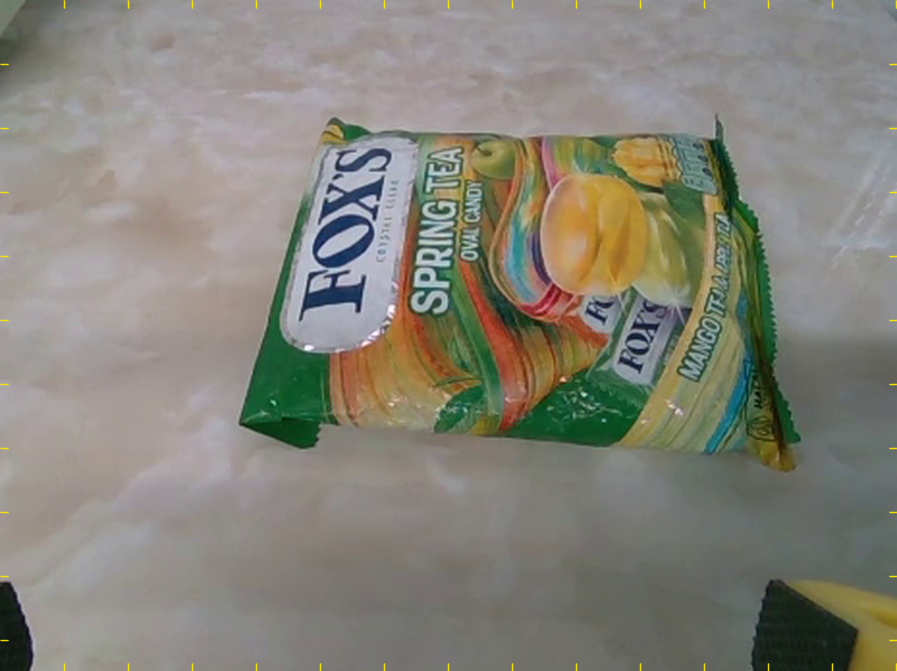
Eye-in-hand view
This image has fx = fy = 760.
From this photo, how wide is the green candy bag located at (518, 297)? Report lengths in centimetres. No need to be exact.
about 14 cm
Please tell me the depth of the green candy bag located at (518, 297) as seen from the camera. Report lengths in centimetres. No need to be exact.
about 21 cm
